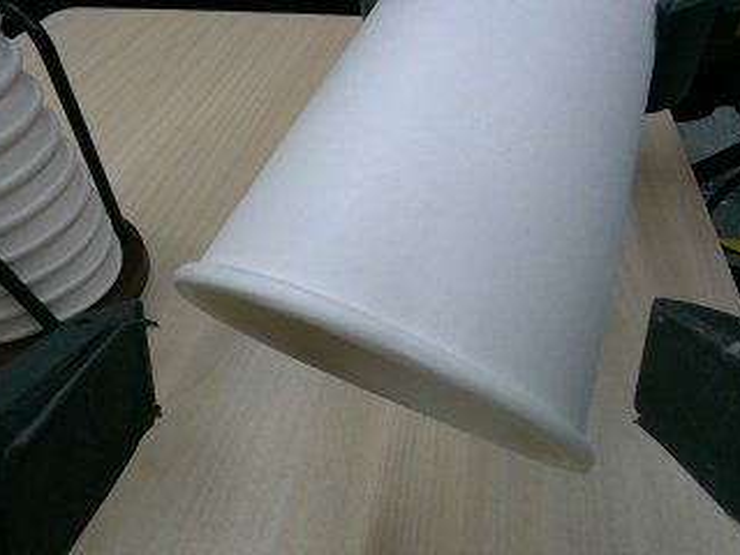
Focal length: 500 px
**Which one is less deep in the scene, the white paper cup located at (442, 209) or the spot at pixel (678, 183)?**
The white paper cup located at (442, 209) sits closer.

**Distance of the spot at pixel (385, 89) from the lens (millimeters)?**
Close to 81 millimeters.

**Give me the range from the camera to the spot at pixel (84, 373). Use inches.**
2.6 inches or so.

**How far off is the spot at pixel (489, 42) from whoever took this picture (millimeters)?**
Approximately 83 millimeters.

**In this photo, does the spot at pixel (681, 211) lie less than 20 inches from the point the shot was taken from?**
Yes.

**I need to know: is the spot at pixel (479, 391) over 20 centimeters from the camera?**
No.

